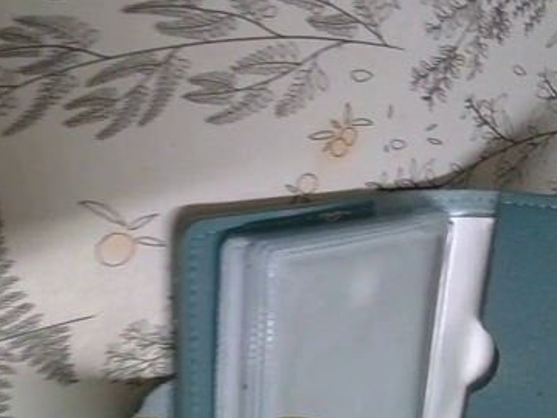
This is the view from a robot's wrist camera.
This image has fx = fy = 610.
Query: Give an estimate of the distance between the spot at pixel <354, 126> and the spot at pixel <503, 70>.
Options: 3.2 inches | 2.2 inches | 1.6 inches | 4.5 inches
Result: 2.2 inches
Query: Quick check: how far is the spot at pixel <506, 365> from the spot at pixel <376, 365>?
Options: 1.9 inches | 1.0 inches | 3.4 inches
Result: 1.9 inches
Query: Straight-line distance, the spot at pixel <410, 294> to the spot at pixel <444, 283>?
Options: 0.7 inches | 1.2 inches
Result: 0.7 inches
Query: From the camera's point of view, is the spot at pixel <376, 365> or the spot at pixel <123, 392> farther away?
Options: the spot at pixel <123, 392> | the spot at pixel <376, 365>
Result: the spot at pixel <376, 365>
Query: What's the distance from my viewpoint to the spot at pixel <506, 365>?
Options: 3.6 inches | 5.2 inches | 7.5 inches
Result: 7.5 inches
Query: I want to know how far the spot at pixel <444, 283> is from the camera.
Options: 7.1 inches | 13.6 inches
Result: 7.1 inches
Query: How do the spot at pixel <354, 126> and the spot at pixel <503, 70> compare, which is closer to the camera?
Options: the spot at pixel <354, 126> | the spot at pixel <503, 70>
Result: the spot at pixel <354, 126>
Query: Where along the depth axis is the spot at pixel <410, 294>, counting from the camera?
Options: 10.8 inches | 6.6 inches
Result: 6.6 inches
